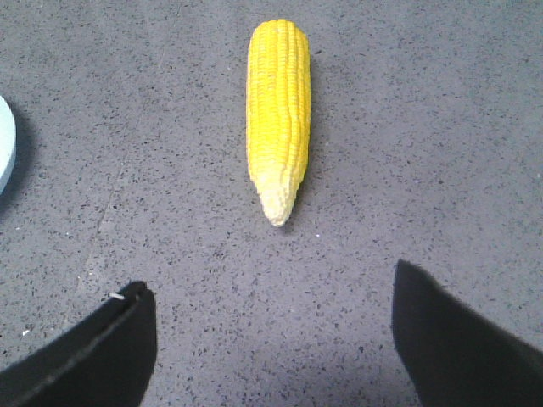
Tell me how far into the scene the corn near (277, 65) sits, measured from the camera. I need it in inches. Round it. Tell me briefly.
Relative to the camera, the corn near (277, 65) sits at a depth of 12 in.

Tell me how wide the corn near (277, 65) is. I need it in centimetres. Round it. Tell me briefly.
From the image, the width of the corn near (277, 65) is estimated at 4 cm.

